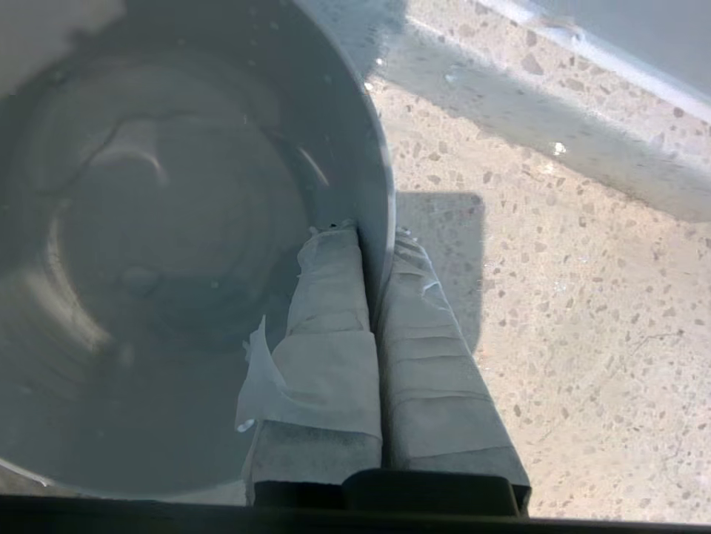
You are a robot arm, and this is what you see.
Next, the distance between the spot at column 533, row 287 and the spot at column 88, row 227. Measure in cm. 16.2 centimeters
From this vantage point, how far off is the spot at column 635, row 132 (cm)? 13.4 centimeters
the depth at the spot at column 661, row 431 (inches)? 7.6 inches
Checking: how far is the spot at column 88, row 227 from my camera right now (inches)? 6.3 inches
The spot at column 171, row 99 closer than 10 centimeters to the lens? no
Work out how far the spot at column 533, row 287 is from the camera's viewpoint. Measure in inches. 7.0 inches
